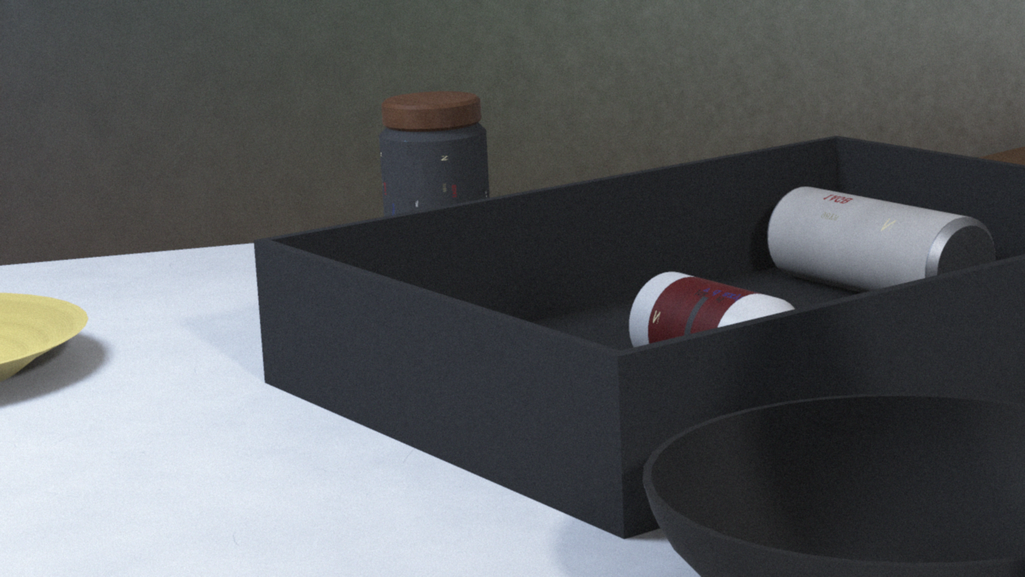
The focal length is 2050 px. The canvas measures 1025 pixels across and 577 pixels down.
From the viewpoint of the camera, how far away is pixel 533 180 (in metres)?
4.444

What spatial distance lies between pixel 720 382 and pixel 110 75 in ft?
10.006

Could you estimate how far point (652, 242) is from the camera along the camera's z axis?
117.6 cm

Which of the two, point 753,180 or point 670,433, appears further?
point 753,180

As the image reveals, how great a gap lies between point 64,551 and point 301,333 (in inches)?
8.43

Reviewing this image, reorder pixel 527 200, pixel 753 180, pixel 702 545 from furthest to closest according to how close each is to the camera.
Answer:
pixel 753 180
pixel 527 200
pixel 702 545

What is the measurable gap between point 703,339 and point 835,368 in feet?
0.250

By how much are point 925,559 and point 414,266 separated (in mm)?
397

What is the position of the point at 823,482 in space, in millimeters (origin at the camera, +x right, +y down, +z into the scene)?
(121, 76, 800)

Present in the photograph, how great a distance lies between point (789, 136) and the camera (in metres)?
4.964

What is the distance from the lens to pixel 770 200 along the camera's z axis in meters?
1.222

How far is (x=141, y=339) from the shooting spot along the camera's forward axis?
3.770ft

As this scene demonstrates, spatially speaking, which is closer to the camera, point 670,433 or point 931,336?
point 670,433

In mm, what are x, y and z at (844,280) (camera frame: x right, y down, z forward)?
(186, -5, 1149)

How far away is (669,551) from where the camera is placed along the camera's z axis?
79.6cm

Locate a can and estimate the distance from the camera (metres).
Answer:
(870, 240), 1.123 metres

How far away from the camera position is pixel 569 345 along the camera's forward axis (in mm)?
819

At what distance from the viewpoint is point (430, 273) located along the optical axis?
109.2 cm
